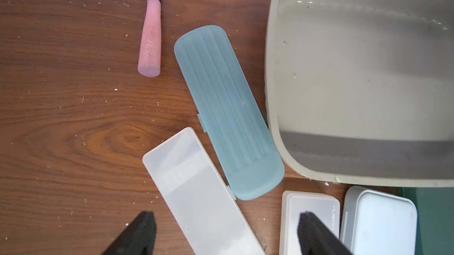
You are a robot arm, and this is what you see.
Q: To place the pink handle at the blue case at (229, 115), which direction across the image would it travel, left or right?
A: right
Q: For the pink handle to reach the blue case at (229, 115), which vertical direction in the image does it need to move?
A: down
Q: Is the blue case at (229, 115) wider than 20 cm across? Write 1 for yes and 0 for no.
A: 0
